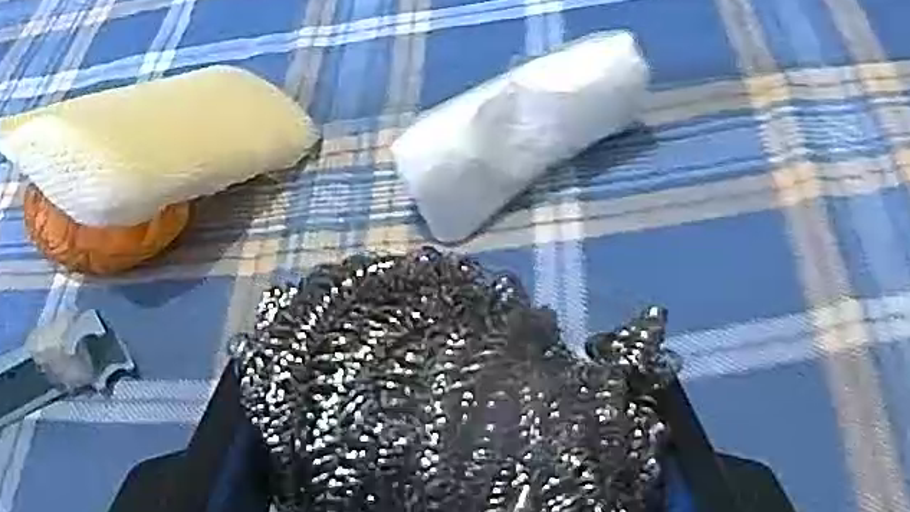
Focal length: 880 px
<question>With scissors working down from the picture's top, which of the steel wool scourer or the yellow sponge do they reach first?</question>
<answer>The yellow sponge.</answer>
<question>If something struck the yellow sponge on its right as seen in the photo, would the yellow sponge move toward the edge or the middle of the frame?</question>
<answer>The edge.</answer>
<question>Which way should I slide the picture under the crop box to centre the yellow sponge, right or left?</question>
<answer>Right.</answer>
<question>Towing the steel wool scourer and the white wad away from the lens together, is the steel wool scourer the trailing one?</question>
<answer>Yes.</answer>
<question>In a depth map where nearer surfaces are rendered brighter, which of the white wad or the steel wool scourer would appear brighter?</question>
<answer>The steel wool scourer.</answer>
